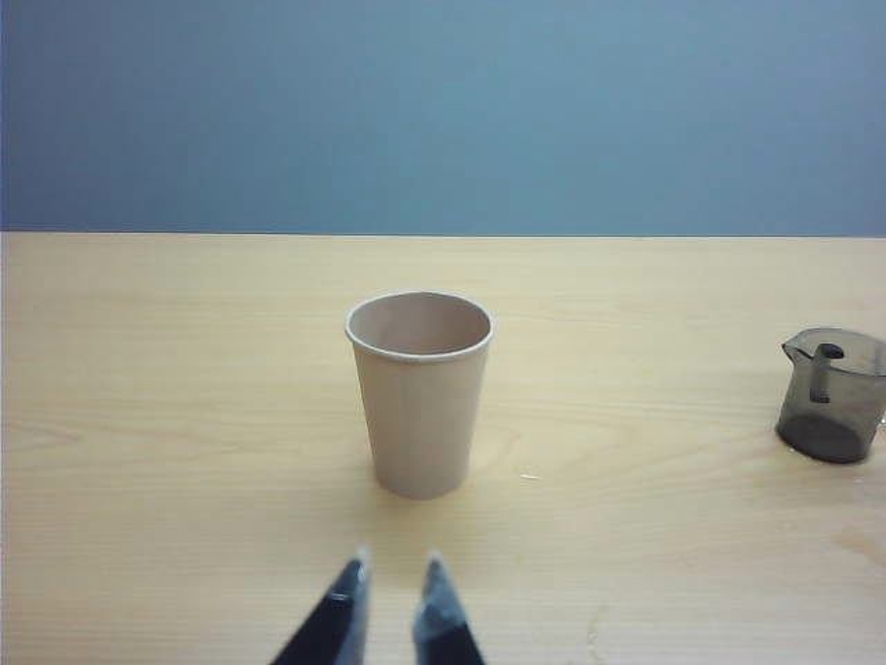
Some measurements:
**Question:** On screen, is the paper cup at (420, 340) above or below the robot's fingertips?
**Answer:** above

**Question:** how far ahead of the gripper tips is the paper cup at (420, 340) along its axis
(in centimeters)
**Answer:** about 23.8 centimetres

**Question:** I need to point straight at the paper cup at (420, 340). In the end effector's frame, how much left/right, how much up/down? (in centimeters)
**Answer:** 1.2 centimetres to the left, 9.2 centimetres down

